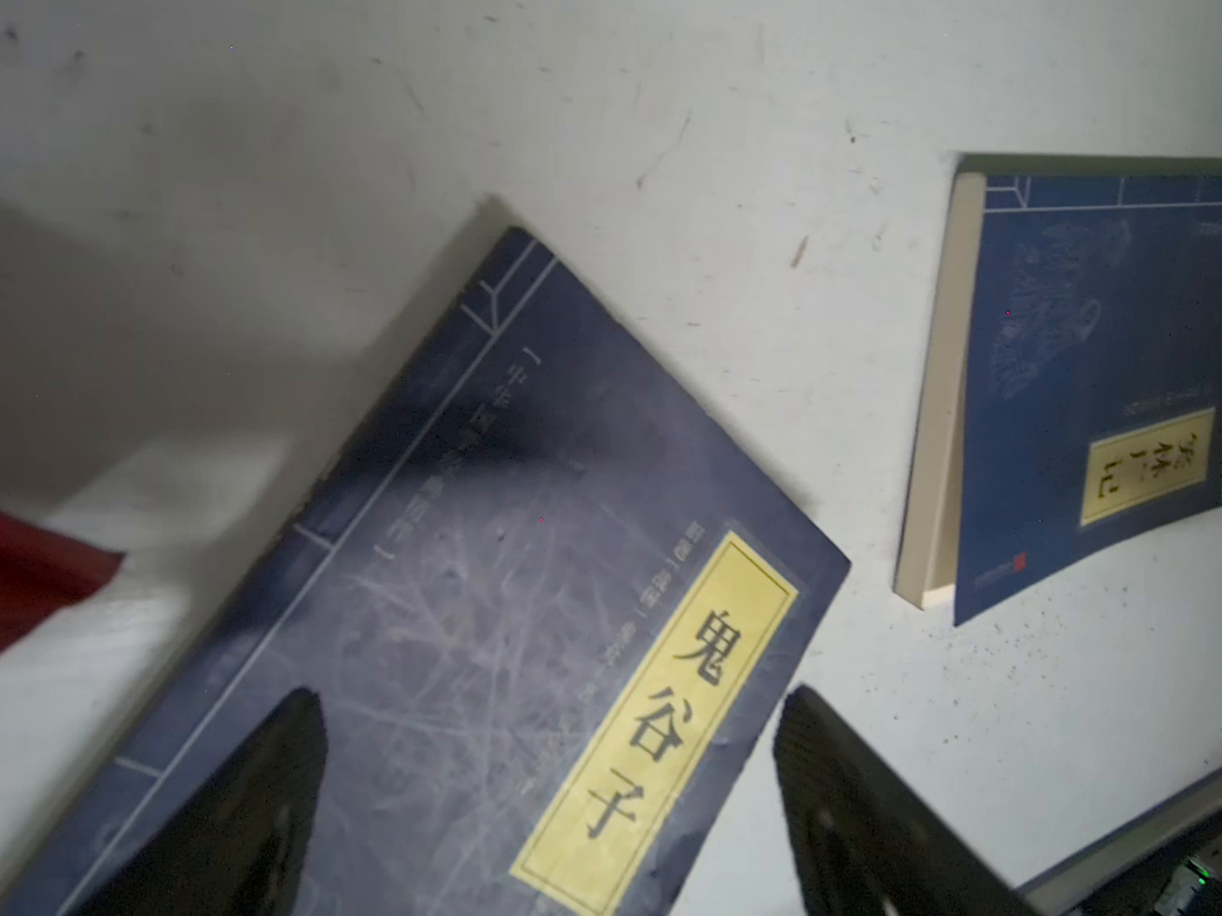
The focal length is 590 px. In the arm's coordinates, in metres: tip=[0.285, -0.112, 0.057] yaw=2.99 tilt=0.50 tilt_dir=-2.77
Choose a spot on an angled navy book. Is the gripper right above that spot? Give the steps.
Angled navy book: pixel (484, 594)
Spot straight below the gripper: (476, 595)
Gap right in the picture ≈ 0.002 m
Gap up in the picture ≈ 0.000 m
Picture right, in the arm's axes = (cos(yaw), sin(yaw)) = (cos(2.99), sin(2.99)) = (-0.989, 0.151)
Picture up, in the arm's axes = (-sin(yaw), cos(yaw)) = (-0.151, -0.989)
Move = gap right × picture right + gap up × picture up = 0.002 × (-0.989, 0.151) + 0.000 × (-0.151, -0.989) = (-0.002, 0.000) m
Goal = tip + move = (0.285, -0.112) + (-0.002, 0.000) = (0.283, -0.112) m
Length of the move = √((-0.002)² + 0.000²) = 0.002 m
Lined up (within 0.02 m)? 0.002 < 0.02, so yes
